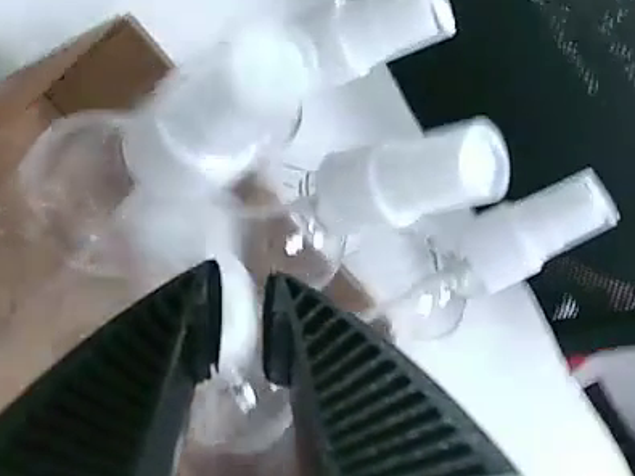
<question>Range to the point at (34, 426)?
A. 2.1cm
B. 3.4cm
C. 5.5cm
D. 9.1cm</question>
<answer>D</answer>
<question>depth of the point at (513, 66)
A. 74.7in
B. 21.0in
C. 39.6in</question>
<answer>B</answer>
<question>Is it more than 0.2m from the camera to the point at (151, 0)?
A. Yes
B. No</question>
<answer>A</answer>
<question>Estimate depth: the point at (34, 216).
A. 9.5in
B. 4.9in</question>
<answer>A</answer>
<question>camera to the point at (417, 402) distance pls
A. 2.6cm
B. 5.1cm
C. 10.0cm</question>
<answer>C</answer>
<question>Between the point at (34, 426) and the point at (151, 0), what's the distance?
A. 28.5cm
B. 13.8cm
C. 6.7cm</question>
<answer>A</answer>
